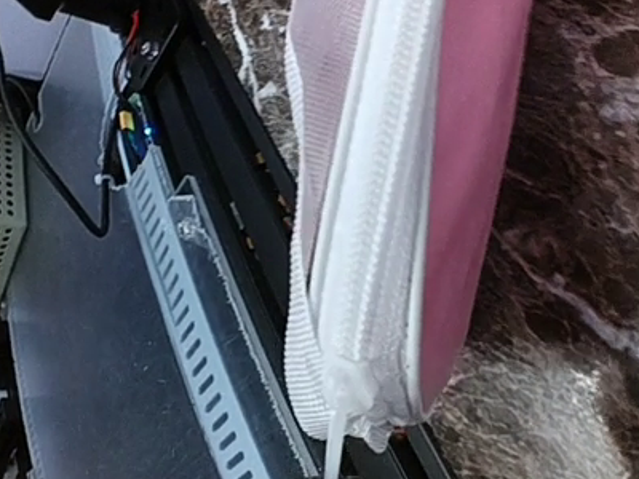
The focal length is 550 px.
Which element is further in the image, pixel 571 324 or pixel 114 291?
pixel 114 291

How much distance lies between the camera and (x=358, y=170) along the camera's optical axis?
8.5 centimetres

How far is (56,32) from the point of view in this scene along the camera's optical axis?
0.587 m

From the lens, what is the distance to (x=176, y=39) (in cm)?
33.5

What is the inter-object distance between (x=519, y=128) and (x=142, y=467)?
0.301 meters

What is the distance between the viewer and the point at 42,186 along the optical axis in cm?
54.8

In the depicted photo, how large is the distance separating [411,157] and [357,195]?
10 mm

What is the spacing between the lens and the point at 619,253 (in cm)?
13.9

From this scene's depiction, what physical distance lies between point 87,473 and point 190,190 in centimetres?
27.0

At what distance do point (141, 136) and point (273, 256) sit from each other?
169 mm

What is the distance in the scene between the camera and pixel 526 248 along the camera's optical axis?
0.161 m

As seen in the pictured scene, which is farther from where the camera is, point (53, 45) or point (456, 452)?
point (53, 45)

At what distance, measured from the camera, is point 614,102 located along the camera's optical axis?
14.2 centimetres

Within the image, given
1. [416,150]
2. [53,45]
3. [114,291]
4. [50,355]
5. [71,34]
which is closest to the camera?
[416,150]

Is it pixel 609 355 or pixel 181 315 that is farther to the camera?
pixel 181 315

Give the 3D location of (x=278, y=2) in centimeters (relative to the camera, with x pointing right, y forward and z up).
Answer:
(-2.1, 26.5, 12.3)

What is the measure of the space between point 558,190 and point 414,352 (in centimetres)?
9.0

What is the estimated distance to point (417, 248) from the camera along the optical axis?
3.46 inches

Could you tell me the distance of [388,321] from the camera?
0.089m

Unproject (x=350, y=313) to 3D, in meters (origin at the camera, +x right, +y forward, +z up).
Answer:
(0.005, 0.088, -0.012)

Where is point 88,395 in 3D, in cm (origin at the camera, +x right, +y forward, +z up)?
(-18.3, 39.9, -12.5)

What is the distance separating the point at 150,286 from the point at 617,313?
0.874ft

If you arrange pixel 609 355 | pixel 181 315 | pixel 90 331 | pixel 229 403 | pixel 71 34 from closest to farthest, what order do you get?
pixel 609 355 → pixel 229 403 → pixel 181 315 → pixel 90 331 → pixel 71 34
